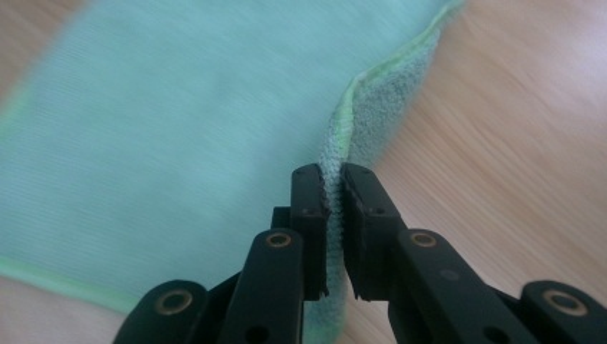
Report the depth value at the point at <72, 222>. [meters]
0.154 m.

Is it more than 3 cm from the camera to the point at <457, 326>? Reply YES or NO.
YES.

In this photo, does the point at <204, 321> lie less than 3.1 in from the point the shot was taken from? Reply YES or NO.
YES.

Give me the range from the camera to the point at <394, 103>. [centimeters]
16.5 cm.

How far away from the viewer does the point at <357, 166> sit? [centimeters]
10.1 cm.

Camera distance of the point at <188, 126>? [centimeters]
17.2 cm.

